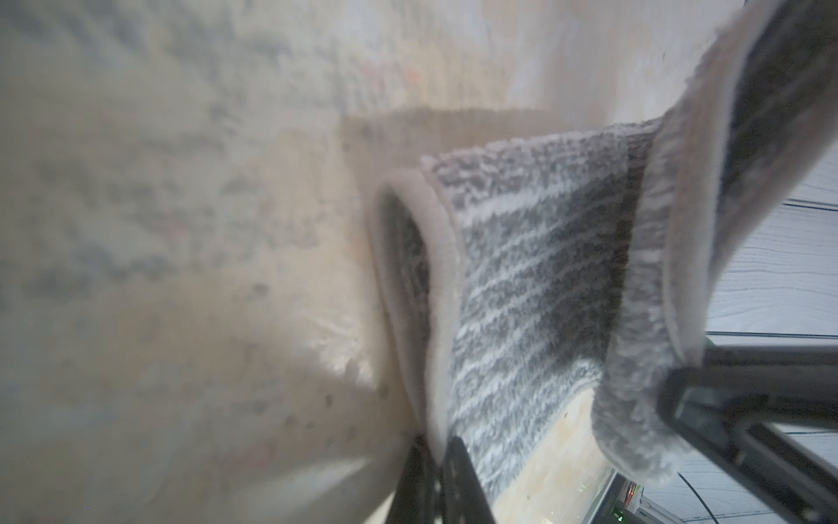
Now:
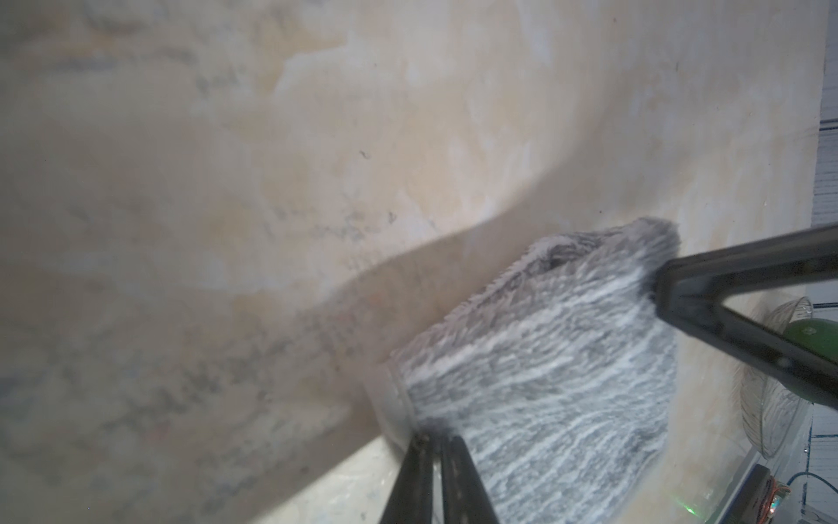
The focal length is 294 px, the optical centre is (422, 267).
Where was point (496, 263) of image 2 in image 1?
[527, 132]
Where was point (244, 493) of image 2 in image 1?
[144, 286]
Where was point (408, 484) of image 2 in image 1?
on the gripper
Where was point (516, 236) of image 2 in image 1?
[546, 115]
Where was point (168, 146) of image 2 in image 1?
out of view
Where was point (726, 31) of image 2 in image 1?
[684, 53]
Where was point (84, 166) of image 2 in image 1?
out of view
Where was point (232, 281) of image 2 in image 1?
out of view
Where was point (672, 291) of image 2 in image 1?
moved
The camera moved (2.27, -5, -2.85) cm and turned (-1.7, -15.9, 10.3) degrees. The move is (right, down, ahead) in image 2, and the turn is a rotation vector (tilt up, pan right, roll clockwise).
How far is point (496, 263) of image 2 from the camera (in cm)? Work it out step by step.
In image 1: (527, 132)
Lens distortion: small
Without the rotation = (527, 132) rotated by (1.7, 15.9, -10.3) degrees = (601, 73)
Shift in y = 73 - 263 = -190 px
Pixels from centre = 73 - 267 = -194 px
Depth = (focal length * move down - pixels from centre * move ahead) / shift = (294 * (-5) - (-194) * (-2.85)) / (-190) = (-1470 - 552.9) / (-190) = -2022.9 / (-190) = 10.6 cm
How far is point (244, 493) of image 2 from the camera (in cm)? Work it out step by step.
In image 1: (144, 286)
Lens distortion: small, but non-square pixels can throw off triangulation
Depth ~ 7.9 cm
